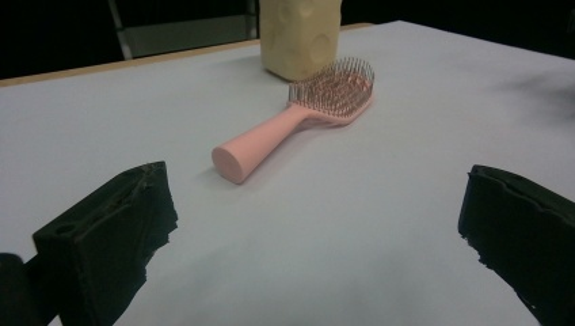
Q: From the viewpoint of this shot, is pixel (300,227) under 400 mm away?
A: Yes.
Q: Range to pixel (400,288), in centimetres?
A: 16 cm.
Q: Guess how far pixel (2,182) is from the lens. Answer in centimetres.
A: 22 cm.
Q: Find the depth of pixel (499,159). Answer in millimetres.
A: 255 mm.
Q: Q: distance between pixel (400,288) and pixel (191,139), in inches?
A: 8 in.
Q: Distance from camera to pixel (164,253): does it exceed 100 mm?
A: Yes.
